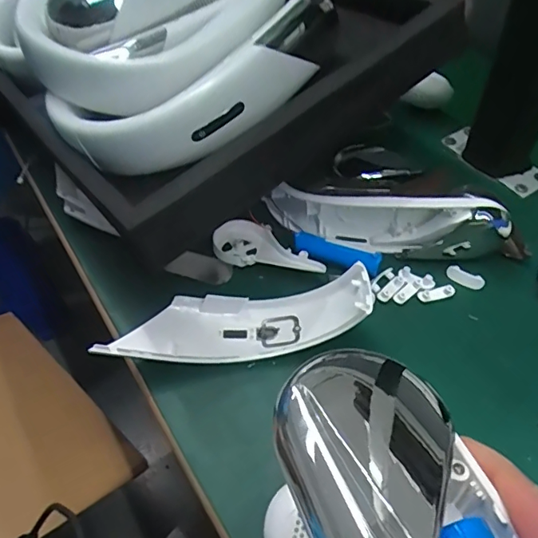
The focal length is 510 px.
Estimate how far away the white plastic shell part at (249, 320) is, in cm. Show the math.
Edges: (89, 352), (374, 299)
Real size ≈ 19.5 cm
Apparent size = √((374 - 89)² + (352 - 299)²) = 290 px
Depth = focal length · real size / apparent size = 510 · 19.5 / 290 = 34.3 cm
